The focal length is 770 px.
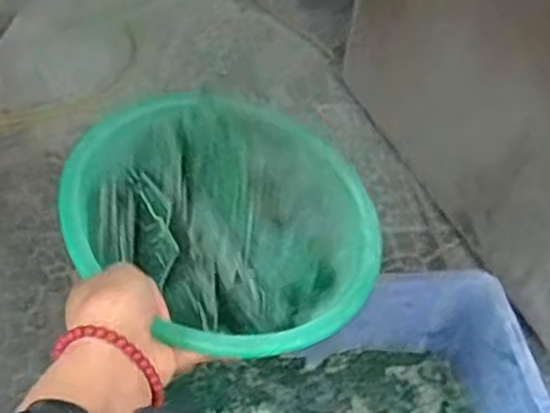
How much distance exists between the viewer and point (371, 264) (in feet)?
1.798

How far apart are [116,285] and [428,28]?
85.5 cm

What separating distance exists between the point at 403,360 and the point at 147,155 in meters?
0.556

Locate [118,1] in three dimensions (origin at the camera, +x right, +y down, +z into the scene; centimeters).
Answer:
(-32.2, -42.2, 157.1)

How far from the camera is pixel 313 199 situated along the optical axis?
1.849 feet

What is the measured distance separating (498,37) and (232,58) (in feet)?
2.009

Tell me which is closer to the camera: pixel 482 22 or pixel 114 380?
pixel 114 380

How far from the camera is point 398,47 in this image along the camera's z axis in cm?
123.4

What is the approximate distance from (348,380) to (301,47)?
779 millimetres

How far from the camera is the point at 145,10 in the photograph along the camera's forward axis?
1542 mm

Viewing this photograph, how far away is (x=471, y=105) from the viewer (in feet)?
3.500

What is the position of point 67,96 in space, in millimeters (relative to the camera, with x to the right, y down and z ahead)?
(-367, -195, 1339)

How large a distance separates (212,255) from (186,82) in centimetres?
89.7

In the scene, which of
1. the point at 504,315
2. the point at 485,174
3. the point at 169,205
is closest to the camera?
the point at 169,205

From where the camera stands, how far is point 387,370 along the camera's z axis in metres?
0.971

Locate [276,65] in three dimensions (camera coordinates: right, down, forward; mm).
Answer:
(3, -270, 1485)

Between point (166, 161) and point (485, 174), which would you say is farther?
point (485, 174)

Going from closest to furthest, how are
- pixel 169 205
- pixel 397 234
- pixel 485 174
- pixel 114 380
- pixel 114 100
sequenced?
pixel 114 380 → pixel 169 205 → pixel 485 174 → pixel 397 234 → pixel 114 100

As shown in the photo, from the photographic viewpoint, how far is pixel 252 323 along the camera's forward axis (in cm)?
53.8

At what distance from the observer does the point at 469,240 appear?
1.124 metres

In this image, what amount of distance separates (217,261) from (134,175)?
85 mm

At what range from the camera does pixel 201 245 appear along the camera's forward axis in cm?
53.9
